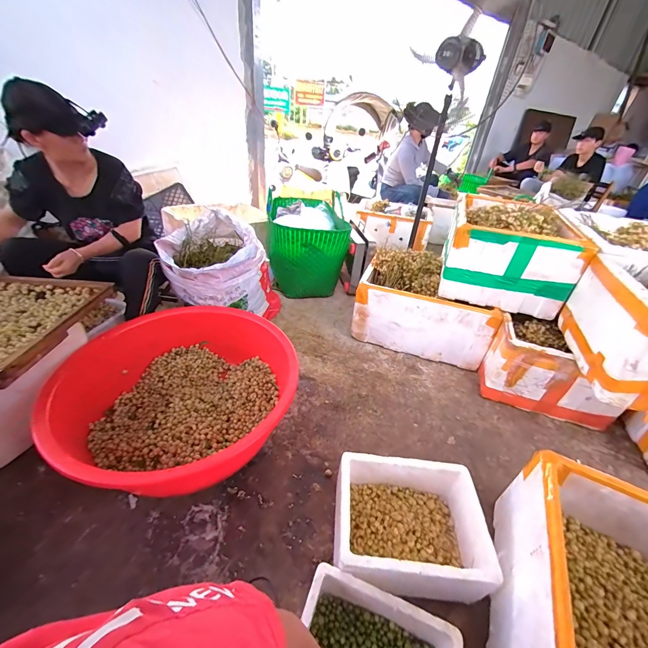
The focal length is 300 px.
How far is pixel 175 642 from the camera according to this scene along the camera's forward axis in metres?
0.160

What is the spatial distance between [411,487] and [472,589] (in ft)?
0.829

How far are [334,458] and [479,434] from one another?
0.529 m

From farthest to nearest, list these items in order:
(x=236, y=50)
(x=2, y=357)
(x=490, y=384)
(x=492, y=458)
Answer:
(x=236, y=50), (x=490, y=384), (x=492, y=458), (x=2, y=357)

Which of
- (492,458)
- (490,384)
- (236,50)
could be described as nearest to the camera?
(492,458)

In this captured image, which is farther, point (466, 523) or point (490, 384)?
point (490, 384)

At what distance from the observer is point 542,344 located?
1102 mm

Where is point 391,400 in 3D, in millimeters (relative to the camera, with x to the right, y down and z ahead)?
(256, 292, 1153)

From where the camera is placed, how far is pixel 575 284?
104.9 centimetres

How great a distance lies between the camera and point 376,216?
2.149 metres

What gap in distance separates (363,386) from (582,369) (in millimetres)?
703

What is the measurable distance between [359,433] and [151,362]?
0.788 metres

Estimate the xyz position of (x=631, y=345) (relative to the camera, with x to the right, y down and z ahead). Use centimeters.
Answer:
(76.2, 5.4, 74.9)

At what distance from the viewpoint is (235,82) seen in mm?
1851

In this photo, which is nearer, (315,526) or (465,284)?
(315,526)

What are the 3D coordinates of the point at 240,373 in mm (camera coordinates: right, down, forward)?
(-313, 187, 1130)

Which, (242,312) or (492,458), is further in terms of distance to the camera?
(242,312)

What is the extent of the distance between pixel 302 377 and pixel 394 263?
2.130 ft

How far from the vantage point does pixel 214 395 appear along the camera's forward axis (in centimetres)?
102.4

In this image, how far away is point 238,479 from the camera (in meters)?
0.888

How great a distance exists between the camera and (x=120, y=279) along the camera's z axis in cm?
114.9

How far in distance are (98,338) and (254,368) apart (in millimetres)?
509

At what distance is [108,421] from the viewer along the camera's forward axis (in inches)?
37.32
